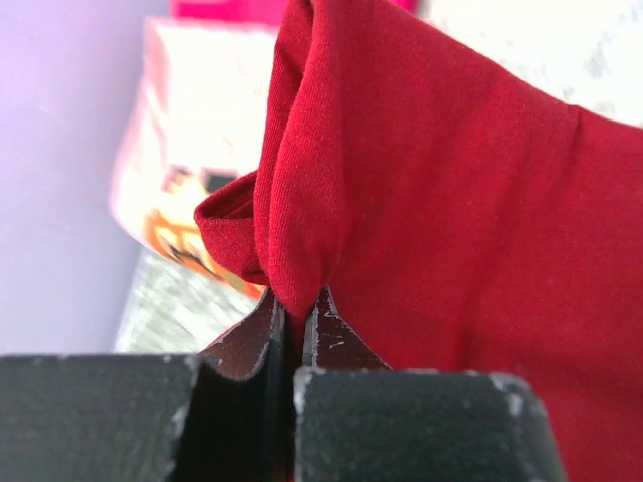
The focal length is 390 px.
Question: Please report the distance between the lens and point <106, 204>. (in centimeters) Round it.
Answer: 42 centimetres

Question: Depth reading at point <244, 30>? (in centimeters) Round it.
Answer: 31 centimetres

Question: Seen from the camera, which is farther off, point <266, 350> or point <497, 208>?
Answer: point <497, 208>

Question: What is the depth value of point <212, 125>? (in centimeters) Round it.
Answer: 30 centimetres

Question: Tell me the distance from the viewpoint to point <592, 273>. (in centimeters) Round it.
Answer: 19 centimetres

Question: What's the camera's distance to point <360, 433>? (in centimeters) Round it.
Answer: 3 centimetres

